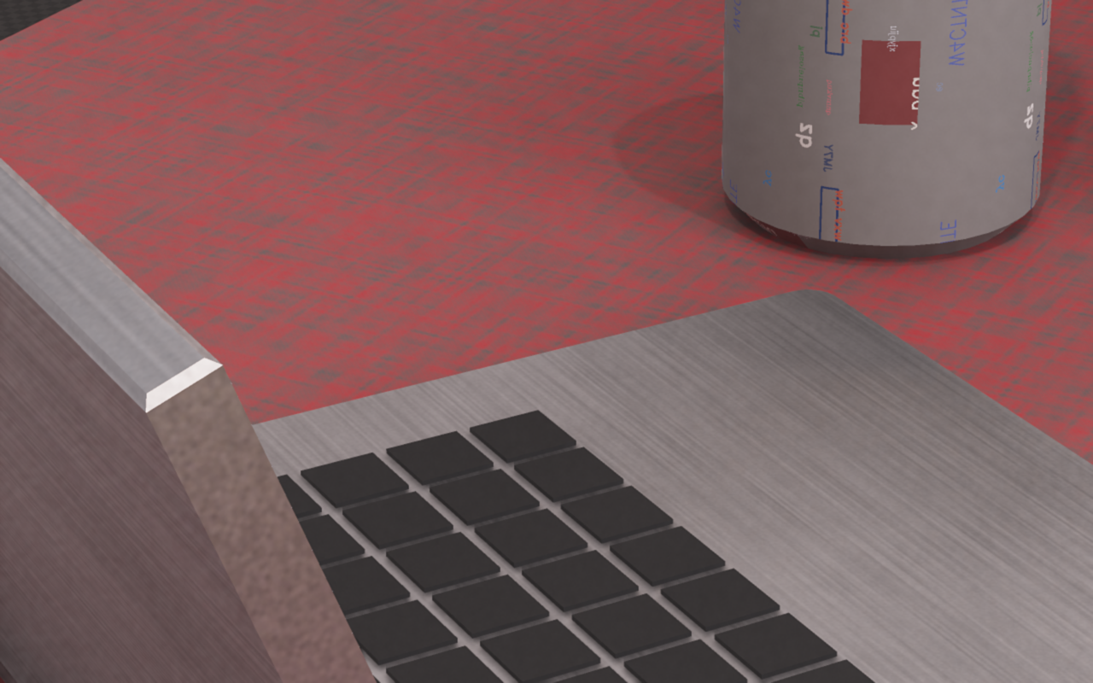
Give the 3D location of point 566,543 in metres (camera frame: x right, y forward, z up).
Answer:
(0.004, 0.630, -0.038)

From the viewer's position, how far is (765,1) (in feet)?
2.50

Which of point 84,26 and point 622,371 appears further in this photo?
point 84,26

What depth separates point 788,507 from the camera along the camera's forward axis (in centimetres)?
64.5

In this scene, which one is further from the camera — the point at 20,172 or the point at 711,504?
the point at 20,172

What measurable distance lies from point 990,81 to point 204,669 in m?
0.44

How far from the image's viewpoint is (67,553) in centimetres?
40.7

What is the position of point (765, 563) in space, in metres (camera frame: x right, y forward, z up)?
(0.041, 0.625, -0.042)

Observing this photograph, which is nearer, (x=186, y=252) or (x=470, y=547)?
(x=470, y=547)

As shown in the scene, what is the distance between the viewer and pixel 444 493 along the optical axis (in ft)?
2.13

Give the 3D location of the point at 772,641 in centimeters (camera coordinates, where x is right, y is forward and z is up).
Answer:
(4.1, 59.7, -5.4)

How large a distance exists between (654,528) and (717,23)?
316mm

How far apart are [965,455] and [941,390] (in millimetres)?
29

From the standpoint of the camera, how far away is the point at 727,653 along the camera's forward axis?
1.953 ft

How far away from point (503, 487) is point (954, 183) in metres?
0.17

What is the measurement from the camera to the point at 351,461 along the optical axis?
26.03 inches

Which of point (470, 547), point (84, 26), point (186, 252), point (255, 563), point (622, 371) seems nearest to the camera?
point (255, 563)

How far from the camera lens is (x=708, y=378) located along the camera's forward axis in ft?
2.28

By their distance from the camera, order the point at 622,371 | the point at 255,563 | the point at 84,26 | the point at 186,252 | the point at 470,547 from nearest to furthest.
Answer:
the point at 255,563, the point at 470,547, the point at 622,371, the point at 186,252, the point at 84,26

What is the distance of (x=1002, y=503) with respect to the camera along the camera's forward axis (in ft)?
2.12

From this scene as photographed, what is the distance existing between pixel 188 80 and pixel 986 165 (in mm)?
233

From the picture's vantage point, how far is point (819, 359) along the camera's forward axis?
0.70 metres

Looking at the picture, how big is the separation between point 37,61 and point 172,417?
2.051 ft
